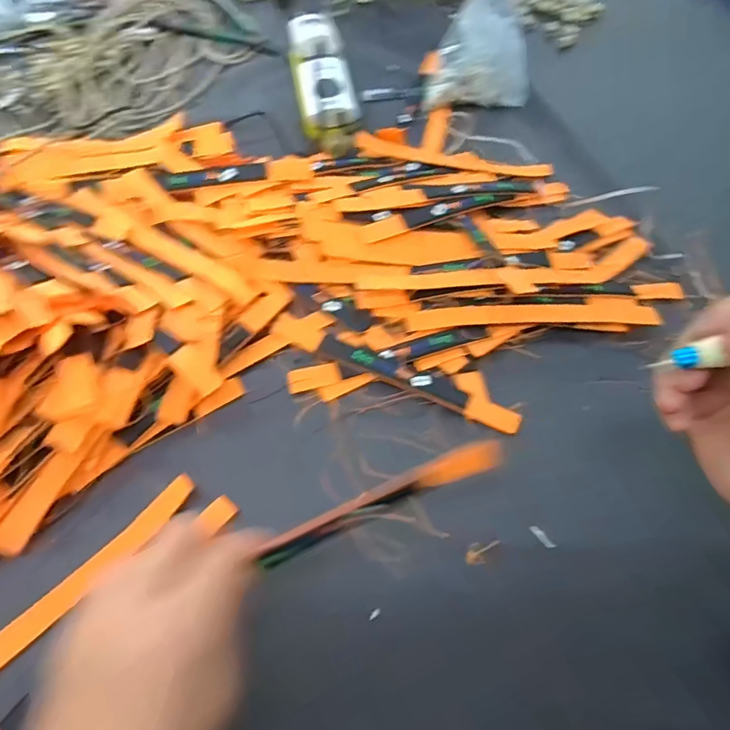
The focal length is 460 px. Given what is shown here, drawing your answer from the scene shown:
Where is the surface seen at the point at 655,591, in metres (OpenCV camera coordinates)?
(0.184, 0.144, 0.294)

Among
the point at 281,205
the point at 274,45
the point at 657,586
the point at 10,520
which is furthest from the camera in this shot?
the point at 274,45

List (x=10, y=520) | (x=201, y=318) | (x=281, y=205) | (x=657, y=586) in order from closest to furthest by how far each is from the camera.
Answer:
(x=657, y=586), (x=10, y=520), (x=201, y=318), (x=281, y=205)

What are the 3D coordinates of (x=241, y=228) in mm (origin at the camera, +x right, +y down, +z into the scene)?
(-122, -134, 456)

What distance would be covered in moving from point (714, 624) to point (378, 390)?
263mm

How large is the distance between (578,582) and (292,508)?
20.7 cm

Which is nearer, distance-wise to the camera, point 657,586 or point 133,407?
point 657,586

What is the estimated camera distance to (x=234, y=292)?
16.70 inches

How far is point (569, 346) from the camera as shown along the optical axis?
1.342ft

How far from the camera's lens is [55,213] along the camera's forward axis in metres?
0.471

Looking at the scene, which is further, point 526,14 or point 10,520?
point 526,14

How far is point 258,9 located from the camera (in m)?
0.698

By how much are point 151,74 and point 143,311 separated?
43.7cm

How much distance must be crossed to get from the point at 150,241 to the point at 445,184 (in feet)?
1.003

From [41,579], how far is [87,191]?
0.377 m

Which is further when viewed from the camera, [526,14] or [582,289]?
[526,14]

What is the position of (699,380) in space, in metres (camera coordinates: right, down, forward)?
(0.179, 0.008, 0.248)

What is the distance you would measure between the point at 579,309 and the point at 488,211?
0.151 m

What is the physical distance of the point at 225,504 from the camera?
1.121 feet

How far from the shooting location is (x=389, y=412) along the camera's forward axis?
1.245ft

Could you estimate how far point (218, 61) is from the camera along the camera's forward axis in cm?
64.8

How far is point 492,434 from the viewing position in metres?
0.368

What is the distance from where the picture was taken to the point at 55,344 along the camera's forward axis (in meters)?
0.327
